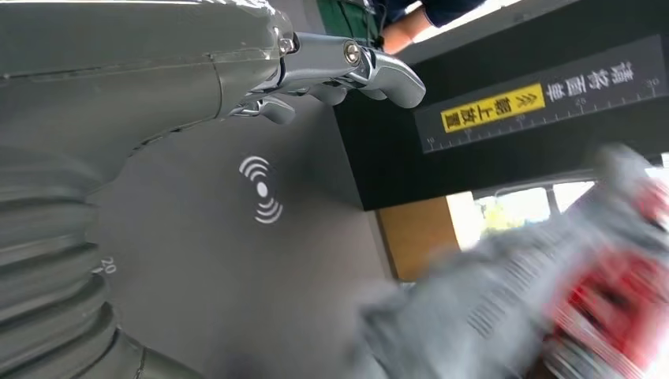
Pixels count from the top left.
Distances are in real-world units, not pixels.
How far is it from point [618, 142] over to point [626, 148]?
0.6 centimeters.
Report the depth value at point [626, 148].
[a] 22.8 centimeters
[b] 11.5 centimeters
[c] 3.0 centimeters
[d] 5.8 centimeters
[a]
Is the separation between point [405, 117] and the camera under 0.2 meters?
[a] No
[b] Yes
[a]
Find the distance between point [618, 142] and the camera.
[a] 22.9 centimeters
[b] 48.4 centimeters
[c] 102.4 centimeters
[a]
